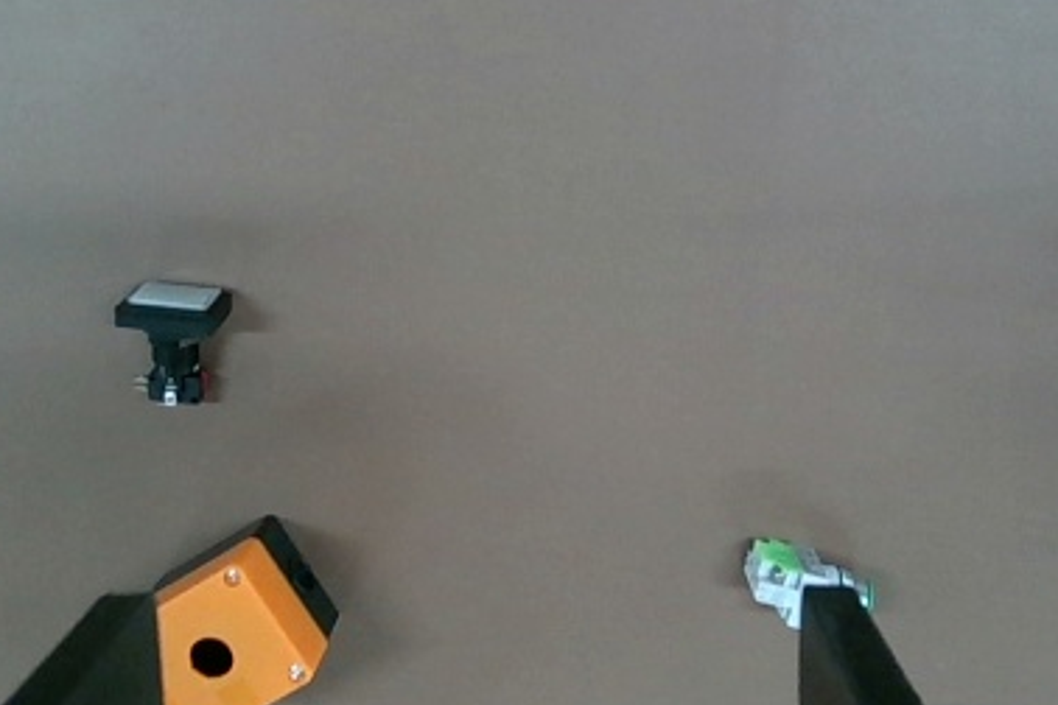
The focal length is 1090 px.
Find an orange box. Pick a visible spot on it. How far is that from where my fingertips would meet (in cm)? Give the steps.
Where the fingertips would meet: at (486, 615), depth ≈ 16.4 cm
Orange box: at (239, 630), depth ≈ 53.1 cm
Ahead = object depth - fingertip depth = 53.1 - 16.4 = 36.7 cm
Right of the fingertips ≈ -14.5 cm
Down from the fingertips ≈ 14.7 cm
Straight-line distance = √(ahead² + right² + down²) = √(36.7² + (-14.5)² + 14.7²) = 42.1 cm
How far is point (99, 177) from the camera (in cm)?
56.7
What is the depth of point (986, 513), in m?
0.58
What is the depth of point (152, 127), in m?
0.56
